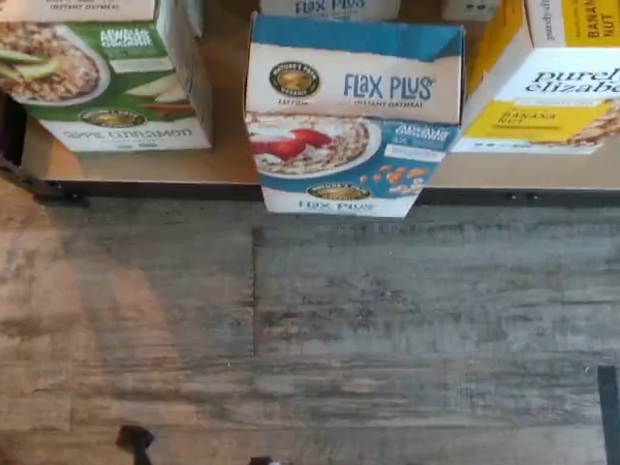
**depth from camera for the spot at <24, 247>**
About 60.8 cm.

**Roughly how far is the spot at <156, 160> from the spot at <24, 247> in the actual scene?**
About 18.8 cm.

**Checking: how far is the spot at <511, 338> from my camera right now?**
About 59.4 cm.

